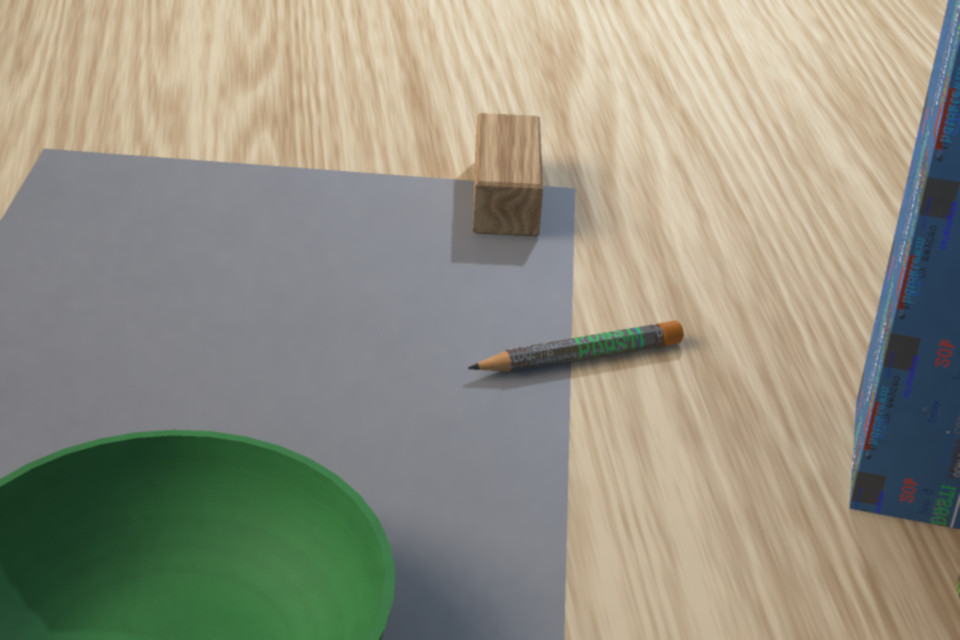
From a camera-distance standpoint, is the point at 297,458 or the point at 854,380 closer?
the point at 297,458

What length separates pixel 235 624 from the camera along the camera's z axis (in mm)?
501

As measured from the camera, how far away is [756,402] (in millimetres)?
618

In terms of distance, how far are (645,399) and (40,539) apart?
0.23m

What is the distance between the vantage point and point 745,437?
60.0 cm

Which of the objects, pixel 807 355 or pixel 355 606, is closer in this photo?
pixel 355 606

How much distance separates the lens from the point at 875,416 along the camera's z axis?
0.54 meters

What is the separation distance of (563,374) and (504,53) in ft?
0.95

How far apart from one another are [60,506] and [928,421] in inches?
11.24

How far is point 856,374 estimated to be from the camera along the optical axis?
637 millimetres

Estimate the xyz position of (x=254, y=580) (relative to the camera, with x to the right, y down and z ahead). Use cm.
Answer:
(-7.2, 8.3, 51.5)

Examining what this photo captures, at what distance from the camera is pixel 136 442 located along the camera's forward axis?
0.52 m

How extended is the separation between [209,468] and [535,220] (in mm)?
230

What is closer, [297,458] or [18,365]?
[297,458]

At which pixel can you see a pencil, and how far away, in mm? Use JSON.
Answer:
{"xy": [583, 348], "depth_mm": 629}

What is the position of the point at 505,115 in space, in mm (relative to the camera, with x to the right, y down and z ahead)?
(12, -94, 747)

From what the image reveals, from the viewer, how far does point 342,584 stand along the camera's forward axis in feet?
1.64

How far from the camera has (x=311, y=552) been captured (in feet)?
1.68
